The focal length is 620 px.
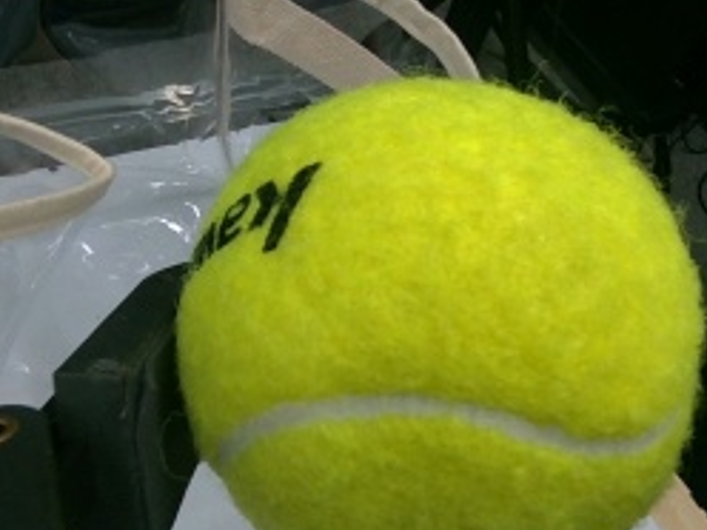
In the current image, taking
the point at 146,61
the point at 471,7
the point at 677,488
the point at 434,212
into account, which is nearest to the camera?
the point at 434,212

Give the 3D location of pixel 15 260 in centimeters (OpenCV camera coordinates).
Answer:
(-19.5, -0.2, 36.1)

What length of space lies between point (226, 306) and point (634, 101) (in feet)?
5.36

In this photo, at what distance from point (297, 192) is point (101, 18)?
282 mm

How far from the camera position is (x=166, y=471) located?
7.6cm

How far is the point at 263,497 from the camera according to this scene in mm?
67

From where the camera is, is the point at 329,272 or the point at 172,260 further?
the point at 172,260

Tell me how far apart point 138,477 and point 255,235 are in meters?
0.03

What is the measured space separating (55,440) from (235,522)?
0.27m

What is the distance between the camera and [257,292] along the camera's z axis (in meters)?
0.07

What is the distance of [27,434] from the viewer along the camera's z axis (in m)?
0.06

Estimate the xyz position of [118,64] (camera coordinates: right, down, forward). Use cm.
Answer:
(-12.4, -10.6, 32.8)

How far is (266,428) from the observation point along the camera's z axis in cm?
6.4

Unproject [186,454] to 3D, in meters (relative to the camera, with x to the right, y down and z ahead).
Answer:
(-0.022, 0.025, 0.082)

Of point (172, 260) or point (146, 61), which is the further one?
point (172, 260)

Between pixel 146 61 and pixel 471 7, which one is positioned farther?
pixel 471 7

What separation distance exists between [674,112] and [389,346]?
5.626 feet

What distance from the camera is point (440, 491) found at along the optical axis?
0.193ft

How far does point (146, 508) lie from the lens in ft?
0.23

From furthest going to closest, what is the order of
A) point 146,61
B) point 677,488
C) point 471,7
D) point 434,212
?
point 471,7
point 677,488
point 146,61
point 434,212

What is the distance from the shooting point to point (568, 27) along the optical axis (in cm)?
145.5

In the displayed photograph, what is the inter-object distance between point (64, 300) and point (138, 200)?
0.262 ft

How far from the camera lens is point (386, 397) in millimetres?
58
